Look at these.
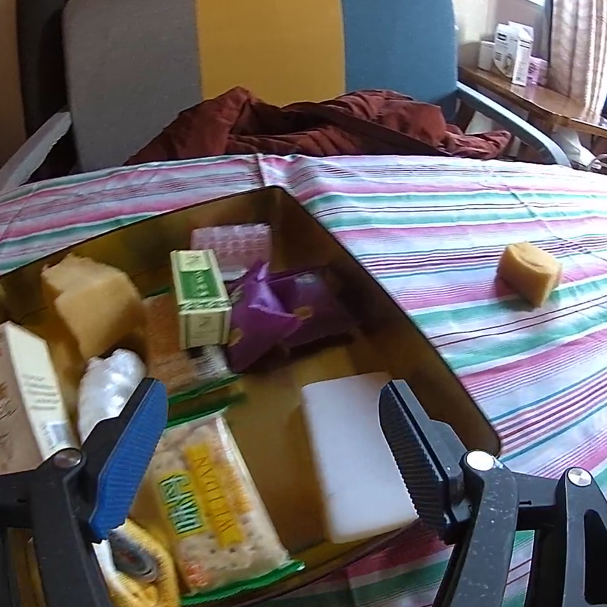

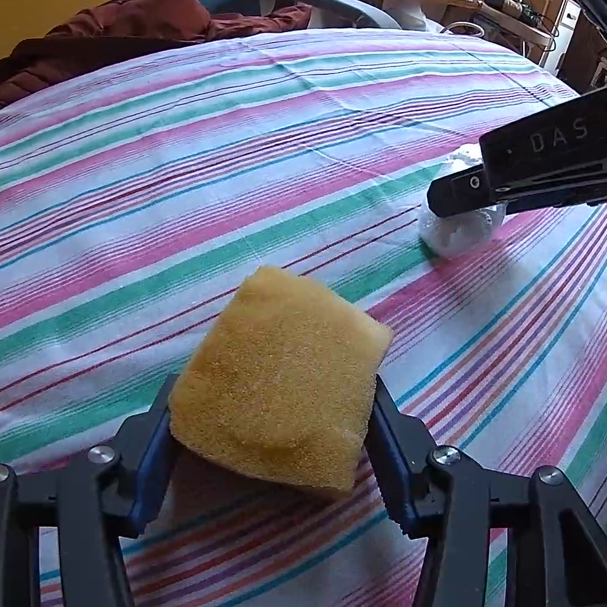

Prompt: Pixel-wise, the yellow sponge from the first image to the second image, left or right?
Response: Left

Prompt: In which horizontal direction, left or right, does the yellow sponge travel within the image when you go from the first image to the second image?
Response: Left

